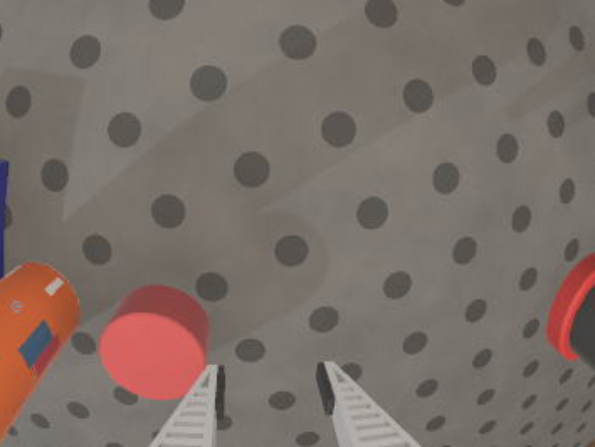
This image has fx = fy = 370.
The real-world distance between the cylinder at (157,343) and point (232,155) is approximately 99 millimetres.
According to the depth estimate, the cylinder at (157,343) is 161 millimetres from the camera.
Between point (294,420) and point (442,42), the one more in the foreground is point (442,42).
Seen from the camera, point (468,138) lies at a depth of 187 millimetres.
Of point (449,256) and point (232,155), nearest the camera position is point (232,155).
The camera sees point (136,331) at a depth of 158 millimetres.
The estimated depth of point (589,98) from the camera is 190 millimetres.
